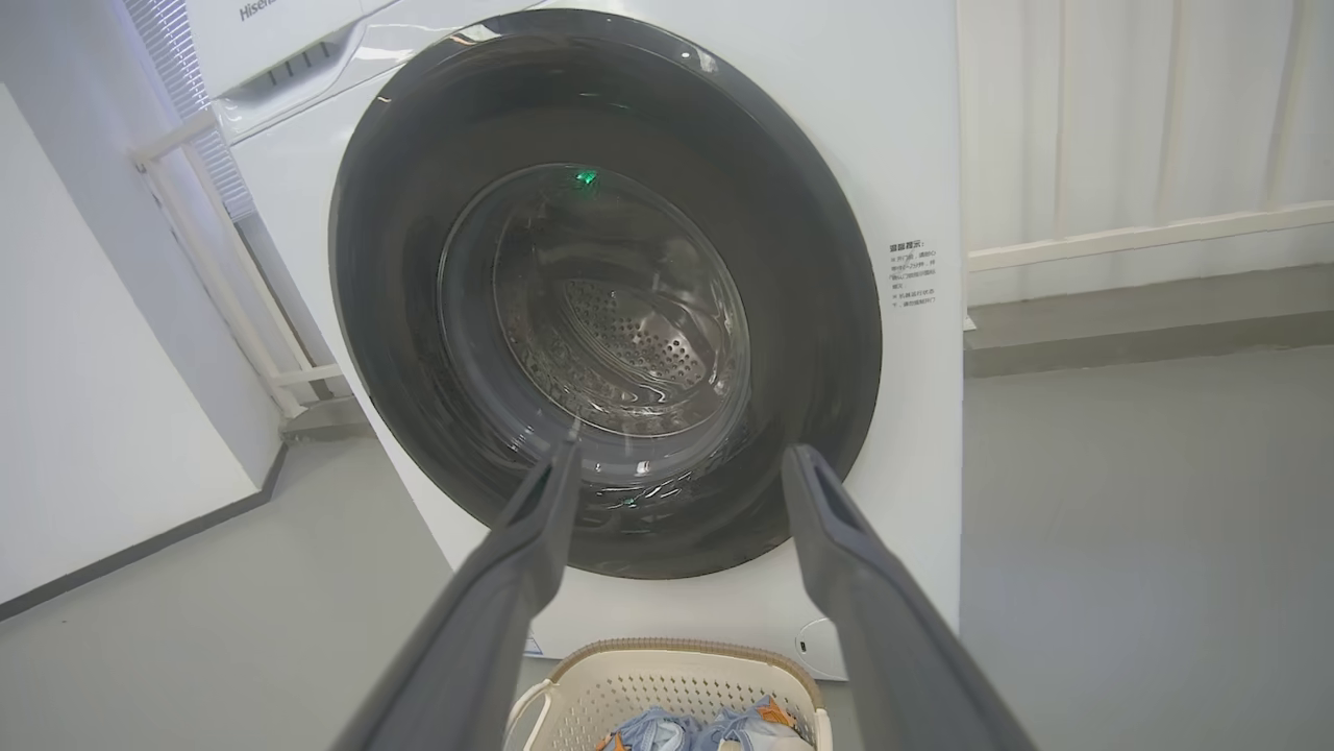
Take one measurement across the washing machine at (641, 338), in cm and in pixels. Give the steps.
True size ≈ 58.0 cm
Edge pixels: (326, 338), (960, 338)
Size in the image = 960 - 326 = 634 px
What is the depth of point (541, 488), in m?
0.098
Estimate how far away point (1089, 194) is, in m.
1.082
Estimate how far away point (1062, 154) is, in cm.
103.1
